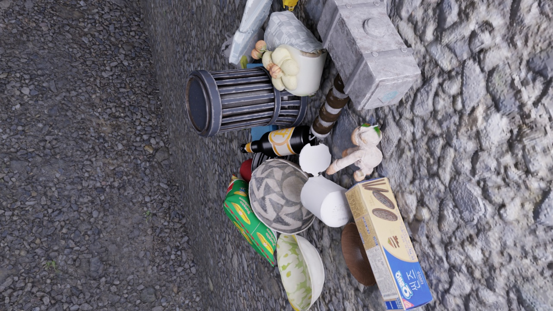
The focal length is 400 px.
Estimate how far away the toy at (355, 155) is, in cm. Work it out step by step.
Edge pixels: (366, 123), (331, 174)
Physical size ≈ 10.3 cm
Size in pixels = √((366 − 331)² + (174 − 123)²) = 62 px
Distance = focal length × physical size ÷ size in pixels = 400 × 10.3 ÷ 62 = 66.5 cm
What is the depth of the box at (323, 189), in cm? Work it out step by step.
Edge pixels: (312, 145), (330, 227)
Physical size ≈ 16.2 cm
Size in pixels = √((330 − 312)² + (227 − 145)²) = 84 px
Distance = focal length × physical size ÷ size in pixels = 400 × 16.2 ÷ 84 = 77.1 cm
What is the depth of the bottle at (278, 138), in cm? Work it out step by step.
Edge pixels: (240, 150), (314, 137)
Physical size ≈ 17.0 cm
Size in pixels = √((314 − 240)² + (150 − 137)²) = 75 px
Distance = focal length × physical size ÷ size in pixels = 400 × 17.0 ÷ 75 = 90.7 cm
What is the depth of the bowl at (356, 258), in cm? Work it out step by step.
Edge pixels: (346, 224), (368, 286)
Physical size ≈ 12.0 cm
Size in pixels = √((368 − 346)² + (286 − 224)²) = 66 px
Distance = focal length × physical size ÷ size in pixels = 400 × 12.0 ÷ 66 = 72.7 cm
